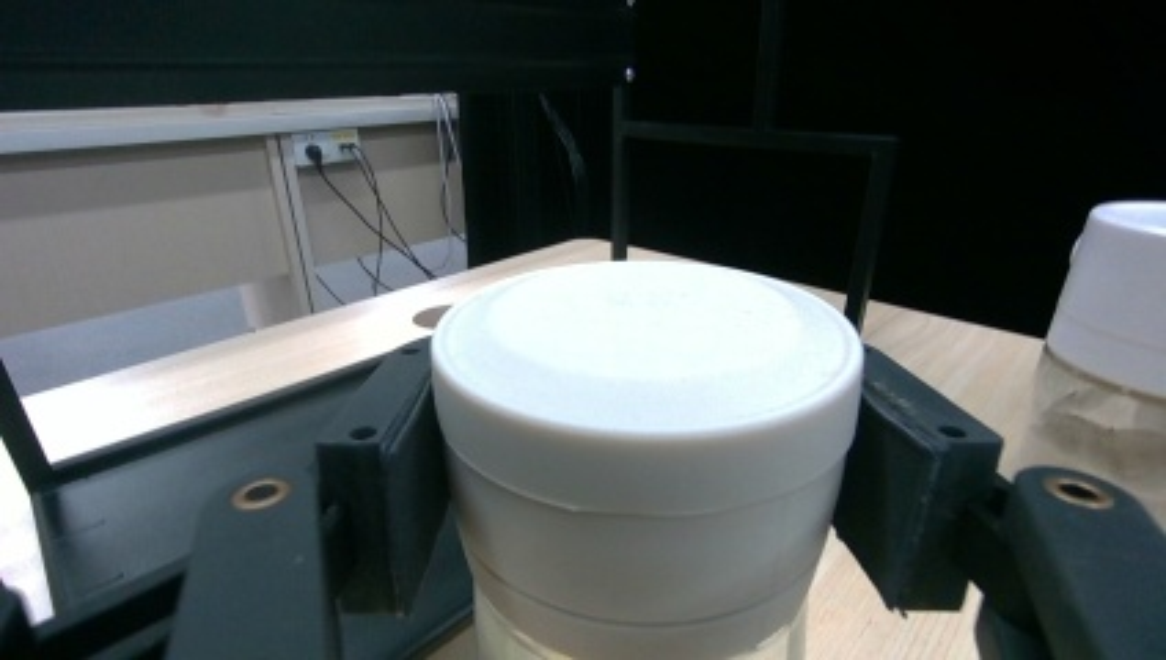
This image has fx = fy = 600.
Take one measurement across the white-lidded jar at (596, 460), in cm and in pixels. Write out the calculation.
Actual size ≈ 5.0 cm
Endpoints: (449, 460), (842, 460)
Apparent size = 842 - 449 = 393 px
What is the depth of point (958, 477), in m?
0.073
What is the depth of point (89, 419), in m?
0.279
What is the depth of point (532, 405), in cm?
6.8
